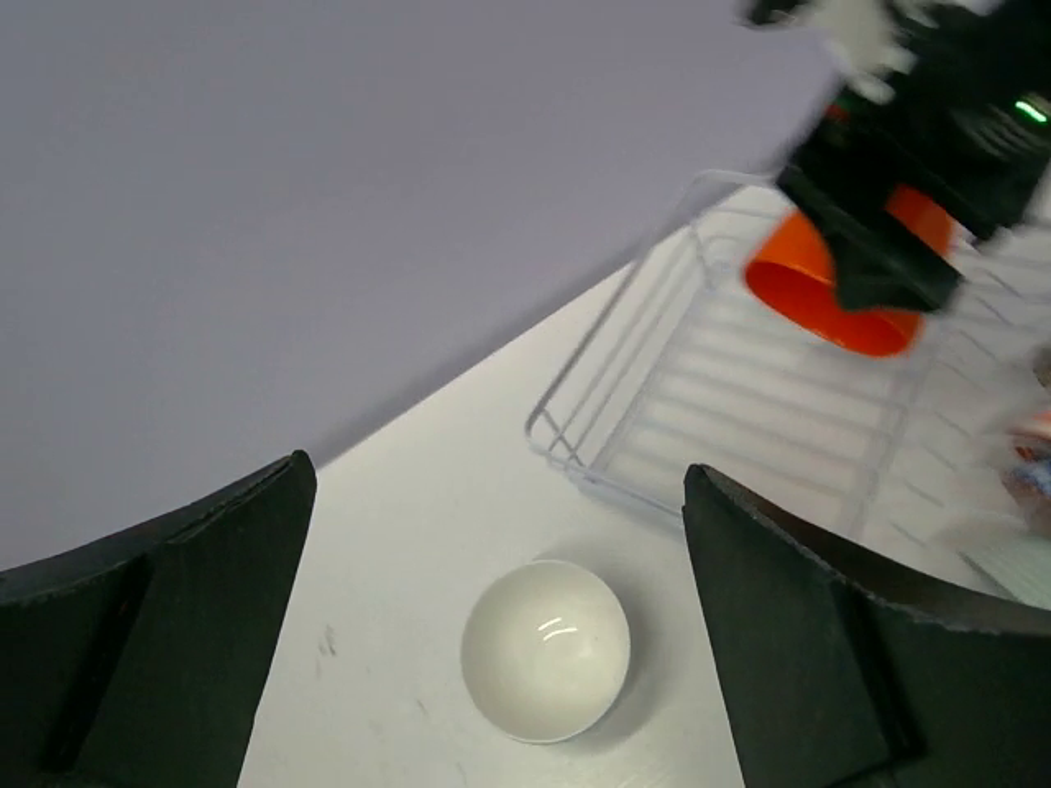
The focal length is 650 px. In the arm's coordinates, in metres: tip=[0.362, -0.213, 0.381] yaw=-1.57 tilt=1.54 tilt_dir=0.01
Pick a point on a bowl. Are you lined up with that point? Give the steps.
Bowl: pixel (546, 649)
Where the gripper would land if lowered straight down: (674, 748)
Error right in the image ≈ -0.088 m
Error up in the image ≈ 0.071 m
Image right, in the arm's axes = (cos(yaw), sin(yaw)) = (cos(-1.57), sin(-1.57)) = (0.001, -1.000)
Image up, in the arm's axes = (-sin(yaw), cos(yaw)) = (1.000, 0.001)
Move = error right × image right + error up × image up = -0.088 × (0.001, -1.000) + 0.071 × (1.000, 0.001) = (0.071, 0.088) m
Target = tip + move = (0.362, -0.213) + (0.071, 0.088) = (0.433, -0.125) m
Distance to move = √(0.071² + 0.088²) = 0.113 m
Lined up (within 0.02 m)? 0.113 ≥ 0.02, so no
